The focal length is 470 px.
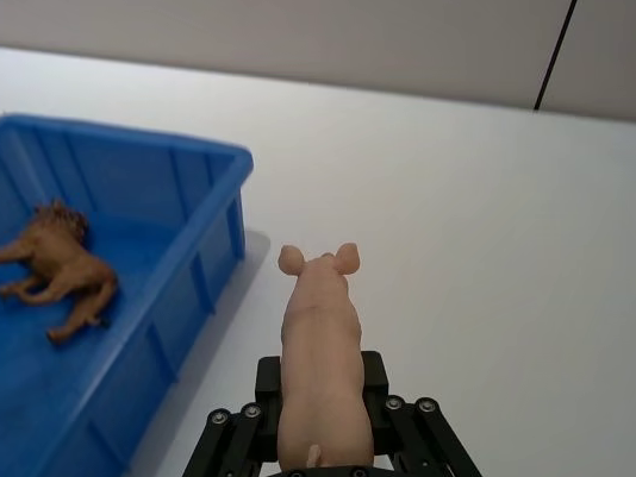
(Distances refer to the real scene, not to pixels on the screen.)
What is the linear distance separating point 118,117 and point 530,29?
0.394 metres

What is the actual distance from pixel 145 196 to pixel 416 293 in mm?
187

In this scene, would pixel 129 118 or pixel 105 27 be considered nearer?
pixel 129 118

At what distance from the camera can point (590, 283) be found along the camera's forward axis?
0.297 m

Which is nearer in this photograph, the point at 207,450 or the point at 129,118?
the point at 207,450

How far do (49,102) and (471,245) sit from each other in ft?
1.403

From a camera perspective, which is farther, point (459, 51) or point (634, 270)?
point (459, 51)

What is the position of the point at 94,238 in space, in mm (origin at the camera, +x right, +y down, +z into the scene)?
(-153, 0, 316)

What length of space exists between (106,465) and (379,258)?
195 millimetres

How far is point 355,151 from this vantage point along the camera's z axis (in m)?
0.409

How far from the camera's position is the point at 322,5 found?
46.3 cm

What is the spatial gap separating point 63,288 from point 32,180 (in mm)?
109

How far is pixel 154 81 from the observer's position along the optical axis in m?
0.507

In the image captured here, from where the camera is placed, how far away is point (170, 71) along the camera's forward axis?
0.525m

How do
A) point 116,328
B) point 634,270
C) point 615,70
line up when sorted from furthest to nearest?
point 615,70 > point 634,270 > point 116,328

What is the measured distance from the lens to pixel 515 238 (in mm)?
328

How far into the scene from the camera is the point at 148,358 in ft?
0.671

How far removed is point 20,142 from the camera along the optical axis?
0.305m

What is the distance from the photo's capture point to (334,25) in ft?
1.551

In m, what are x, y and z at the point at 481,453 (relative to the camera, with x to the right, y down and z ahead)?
(0.076, 0.100, 0.216)

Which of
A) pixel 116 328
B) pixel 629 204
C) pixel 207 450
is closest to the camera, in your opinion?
pixel 207 450

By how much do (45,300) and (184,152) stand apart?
114 mm

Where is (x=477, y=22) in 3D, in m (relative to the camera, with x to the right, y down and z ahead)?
(0.147, -0.201, 0.441)
